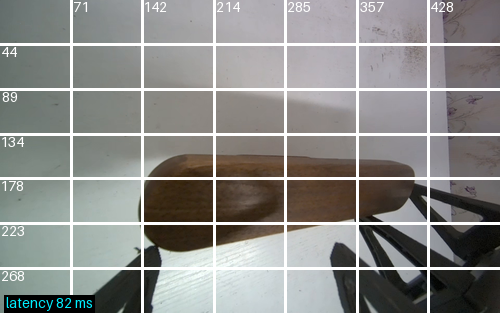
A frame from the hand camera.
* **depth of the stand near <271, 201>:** 10.8 centimeters
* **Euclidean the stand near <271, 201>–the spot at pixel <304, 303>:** 21.4 centimeters
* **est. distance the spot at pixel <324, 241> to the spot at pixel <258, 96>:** 20.9 centimeters
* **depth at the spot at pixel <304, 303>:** 23.5 centimeters
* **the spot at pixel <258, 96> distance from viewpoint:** 20.3 centimeters
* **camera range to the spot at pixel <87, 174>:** 13.9 centimeters
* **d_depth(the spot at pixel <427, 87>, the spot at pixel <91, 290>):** 23.9 centimeters
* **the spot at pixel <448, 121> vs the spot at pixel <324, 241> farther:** the spot at pixel <448, 121>
